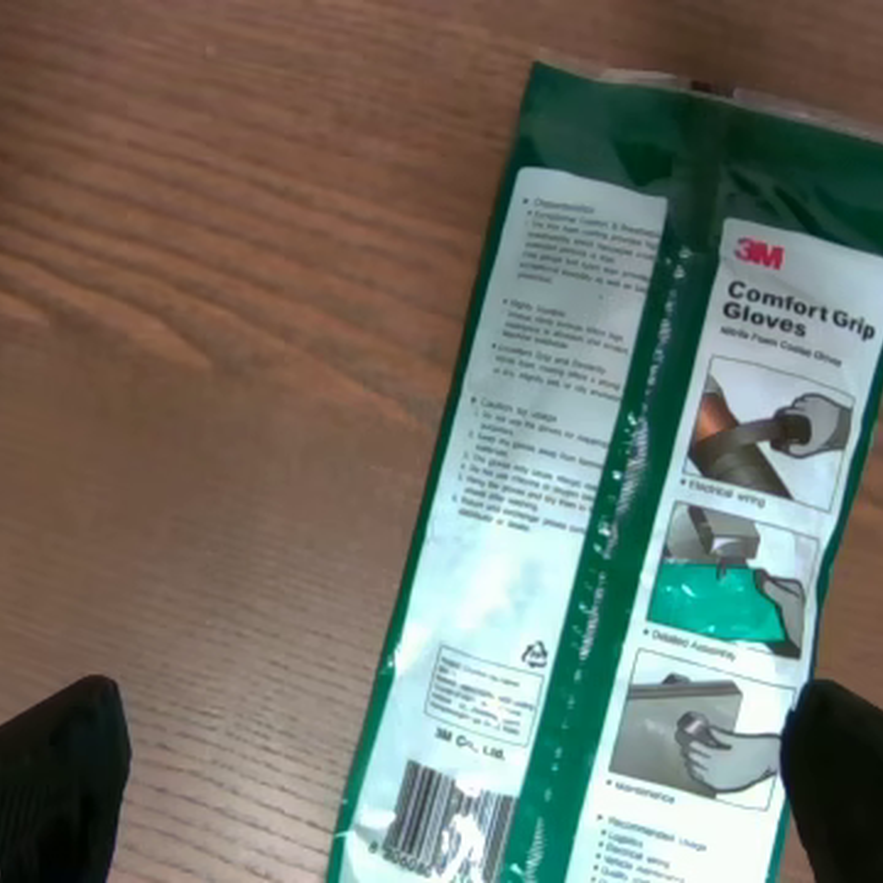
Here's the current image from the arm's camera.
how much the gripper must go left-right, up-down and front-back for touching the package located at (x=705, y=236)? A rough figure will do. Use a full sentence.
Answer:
The package is 8 centimeters right, 2 centimeters up and 19 centimeters forward.
